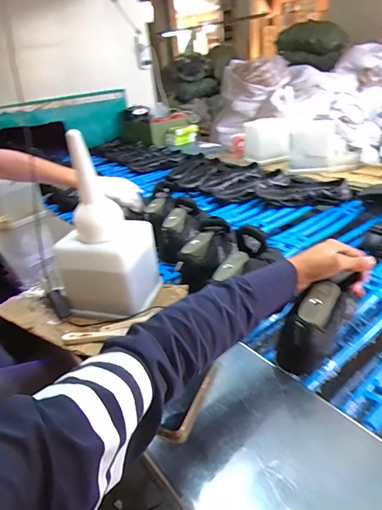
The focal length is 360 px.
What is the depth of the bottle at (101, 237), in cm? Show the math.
Edge pixels: (74, 129), (104, 320)
Real size ≈ 36.7 cm
Size in pixels = √((104 − 74)² + (320 − 129)²) = 193 px
Depth = focal length × real size / size in pixels = 360 × 36.7 / 193 = 68.5 cm
